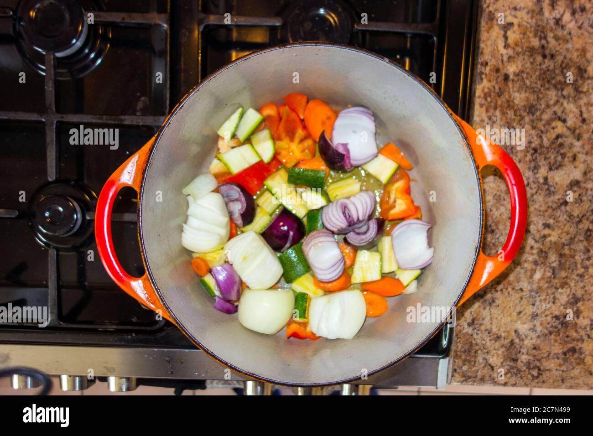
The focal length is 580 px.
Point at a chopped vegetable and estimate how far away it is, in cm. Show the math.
Pixel: (292, 139)
Opposite edges: (286, 106), (297, 163)
Span in the image = √((297 − 286)² + (163 − 106)²) = 58 px
Actual span ≈ 5.2 cm
Distance = focal length × actual span ÷ span in the image = 580 × 5.2 ÷ 58 = 52.0 cm
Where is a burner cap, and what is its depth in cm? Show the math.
Pixel: (61, 215)
Opposite edges: (58, 248), (65, 181)
Span in the image = √((65 − 58)² + (248 − 181)²) = 67 px
Actual span ≈ 5.8 cm
Distance = focal length × actual span ÷ span in the image = 580 × 5.8 ÷ 67 = 50.2 cm
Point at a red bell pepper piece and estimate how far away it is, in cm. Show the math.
Pixel: (254, 175)
Opposite edges: (223, 183), (280, 163)
Span in the image = √((280 − 223)² + (183 − 163)²) = 60 px
Actual span ≈ 5.4 cm
Distance = focal length × actual span ÷ span in the image = 580 × 5.4 ÷ 60 = 52.2 cm
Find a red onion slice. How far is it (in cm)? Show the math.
Pixel: (356, 134)
Opposite edges: (349, 107), (364, 163)
Span in the image = √((364 − 349)² + (163 − 107)²) = 58 px
Actual span ≈ 5.1 cm
Distance = focal length × actual span ÷ span in the image = 580 × 5.1 ÷ 58 = 51.0 cm
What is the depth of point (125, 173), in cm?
44.0
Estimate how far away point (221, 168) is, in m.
0.521
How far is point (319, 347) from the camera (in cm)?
50.2
